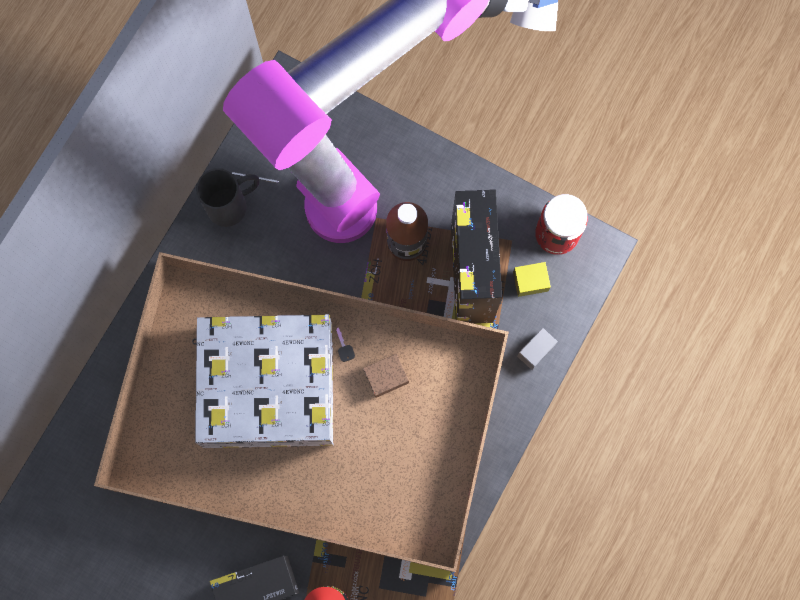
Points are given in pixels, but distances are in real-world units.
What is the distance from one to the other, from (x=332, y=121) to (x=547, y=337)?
1.783 feet

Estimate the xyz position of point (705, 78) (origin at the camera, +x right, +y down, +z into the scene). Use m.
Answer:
(0.731, -0.530, 3.107)

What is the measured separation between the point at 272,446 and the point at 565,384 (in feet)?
3.202

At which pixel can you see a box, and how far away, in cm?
(476, 256), 204.2 cm

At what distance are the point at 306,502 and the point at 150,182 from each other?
2.000 feet

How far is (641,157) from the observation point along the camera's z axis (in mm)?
3067

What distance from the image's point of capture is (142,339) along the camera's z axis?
2184mm

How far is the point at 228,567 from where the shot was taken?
214.9 cm

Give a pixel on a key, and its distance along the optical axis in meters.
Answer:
(345, 349), 2.217 meters

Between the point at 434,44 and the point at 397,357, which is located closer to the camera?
the point at 397,357

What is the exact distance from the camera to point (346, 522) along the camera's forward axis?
85.05 inches

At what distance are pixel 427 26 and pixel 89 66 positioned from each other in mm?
1513

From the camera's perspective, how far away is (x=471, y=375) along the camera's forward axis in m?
2.210

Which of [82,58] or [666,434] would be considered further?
[82,58]

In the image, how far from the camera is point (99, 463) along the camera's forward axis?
2.185 metres

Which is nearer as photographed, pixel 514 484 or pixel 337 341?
pixel 337 341

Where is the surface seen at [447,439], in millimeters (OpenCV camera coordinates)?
(80, 235, 2188)

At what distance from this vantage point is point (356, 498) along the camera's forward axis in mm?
2168

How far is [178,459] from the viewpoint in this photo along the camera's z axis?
85.93 inches
